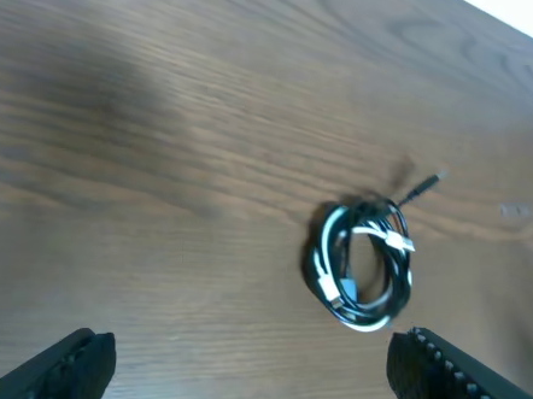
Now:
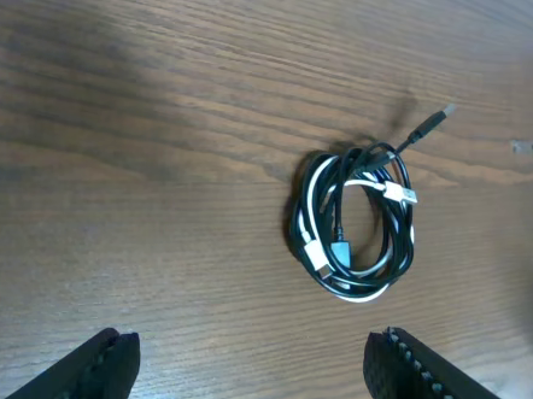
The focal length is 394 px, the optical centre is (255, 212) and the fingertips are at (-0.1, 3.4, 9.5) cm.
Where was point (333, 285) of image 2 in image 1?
[341, 314]
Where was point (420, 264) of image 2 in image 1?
[414, 306]
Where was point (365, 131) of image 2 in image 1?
[371, 188]
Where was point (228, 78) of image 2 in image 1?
[261, 140]
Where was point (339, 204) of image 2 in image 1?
[348, 247]
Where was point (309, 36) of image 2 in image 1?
[327, 110]
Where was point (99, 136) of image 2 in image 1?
[159, 179]
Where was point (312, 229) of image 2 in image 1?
[326, 266]
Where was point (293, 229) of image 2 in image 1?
[310, 265]
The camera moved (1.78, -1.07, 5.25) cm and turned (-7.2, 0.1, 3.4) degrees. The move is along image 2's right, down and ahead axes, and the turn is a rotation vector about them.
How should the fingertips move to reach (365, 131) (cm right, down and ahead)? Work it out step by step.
In image 1: (371, 188)
Lens distortion: small
With the camera's turn undone = (371, 188) rotated by (7.2, -0.1, -3.4) degrees = (369, 131)
Shift in x = 369 - 365 = 4 px, too small to triangulate
Depth by eye ≈ 31.5 cm
Right of the camera = (x - centre x) · depth / focal length = (365 - 255) · 31.5 / 394 = 8.8 cm
Down from the camera = (y - centre y) · depth / focal length = (131 - 212) · 31.5 / 394 = -6.5 cm
Offset = (right, down, depth) - fingertips = (8.8, -6.5, 31.5) - (-0.1, 3.4, 9.5) = (8.9, -9.9, 22.0) cm
Would closing now pinch that exact spot? no
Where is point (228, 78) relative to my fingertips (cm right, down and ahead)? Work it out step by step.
In image 1: (261, 140)
Lens distortion: small
With the camera's turn undone = (261, 140) rotated by (7.2, -0.1, -3.4) degrees = (255, 87)
Shift in x = 255 - 228 = 27 px
Pixels from centre = 255 - 255 = 0 px
Depth = (focal length · move right - pixels from centre · move ahead) / shift = (394 · 1.78 - 0 · 5.25) / 27 = (701.32 - 0) / 27 = 701.32 / 27 = 26.0 cm
Right of the camera = (x - centre x) · depth / focal length = (228 - 255) · 26.0 / 394 = -1.8 cm
Down from the camera = (y - centre y) · depth / focal length = (78 - 212) · 26.0 / 394 = -8.8 cm
Offset = (right, down, depth) - fingertips = (-1.8, -8.8, 26.0) - (-0.1, 3.4, 9.5) = (-1.7, -12.2, 16.5) cm
Would closing now pinch that exact spot? no
